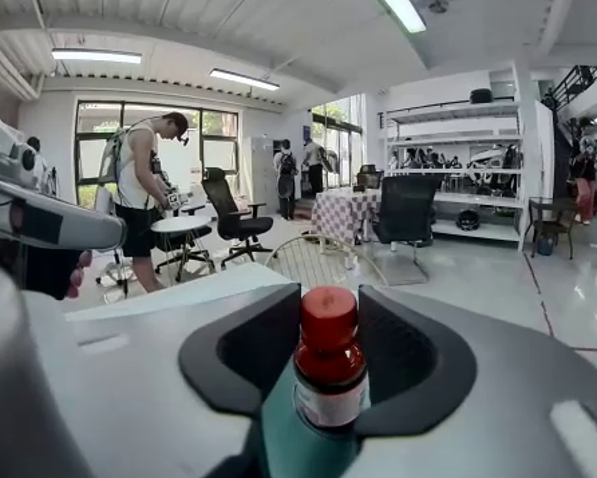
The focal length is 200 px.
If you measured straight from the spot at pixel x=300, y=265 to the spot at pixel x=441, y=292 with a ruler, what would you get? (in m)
1.438 meters

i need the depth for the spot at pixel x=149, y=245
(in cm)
152.5 centimeters

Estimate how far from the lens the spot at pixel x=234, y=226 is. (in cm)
211.5 centimeters

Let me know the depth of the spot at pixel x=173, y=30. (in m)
1.468 meters

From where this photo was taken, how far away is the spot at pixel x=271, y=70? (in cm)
247.2 centimeters

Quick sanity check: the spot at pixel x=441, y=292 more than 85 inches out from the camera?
nope

